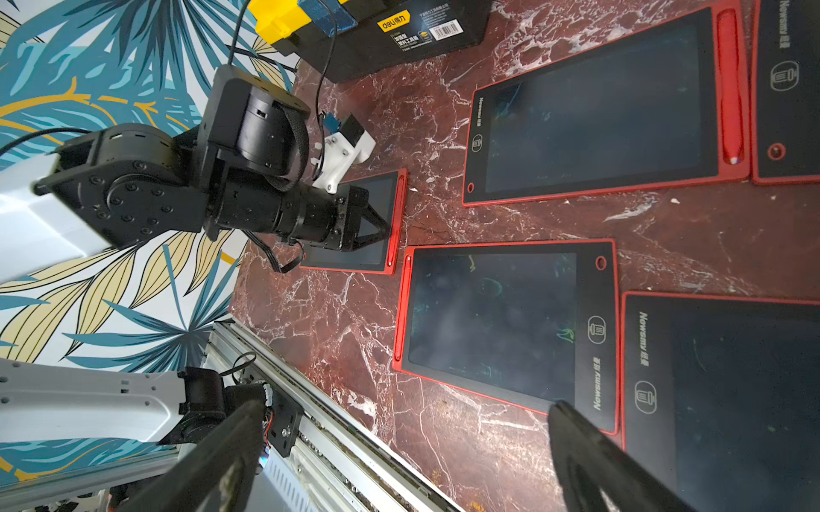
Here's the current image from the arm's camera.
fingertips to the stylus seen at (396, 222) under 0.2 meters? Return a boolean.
False
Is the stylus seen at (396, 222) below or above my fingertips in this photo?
Above
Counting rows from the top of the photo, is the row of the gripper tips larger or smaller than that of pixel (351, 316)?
Larger
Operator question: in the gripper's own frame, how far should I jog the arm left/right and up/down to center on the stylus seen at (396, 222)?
Left: 0.012 meters, then down: 0.056 meters
